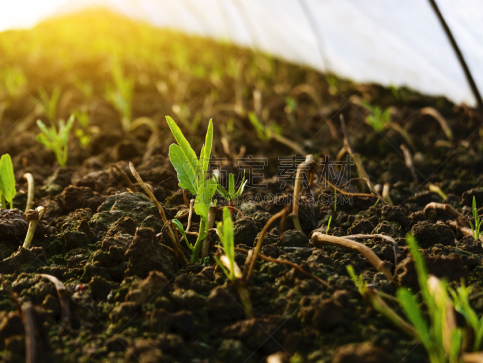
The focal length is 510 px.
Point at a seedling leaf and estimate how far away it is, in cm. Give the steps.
Position in the image: (184, 146)
Edges: (167, 116), (198, 174)
Size in the image = sqrt((198 - 167)**2 + (174 - 116)**2) = 66 px
True size ~ 4.3 cm
Distance from the camera = focal length * true size / size in the image = 510 * 4.3 / 66 = 33.2 cm
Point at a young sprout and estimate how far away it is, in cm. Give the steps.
Position in the image: (193, 180)
Edges: (170, 117), (197, 261)
Size in the image = sqrt((197 - 170)**2 + (261 - 117)**2) = 147 px
True size ~ 9.5 cm
Distance from the camera = focal length * true size / size in the image = 510 * 9.5 / 147 = 33.0 cm
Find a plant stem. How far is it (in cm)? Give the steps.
Position in the image: (160, 212)
Edges: (130, 163), (186, 263)
Size in the image = sqrt((186 - 130)**2 + (263 - 163)**2) = 115 px
True size ~ 7.3 cm
Distance from the camera = focal length * true size / size in the image = 510 * 7.3 / 115 = 32.4 cm
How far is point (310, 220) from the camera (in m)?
0.391
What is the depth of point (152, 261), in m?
0.304
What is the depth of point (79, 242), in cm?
34.0
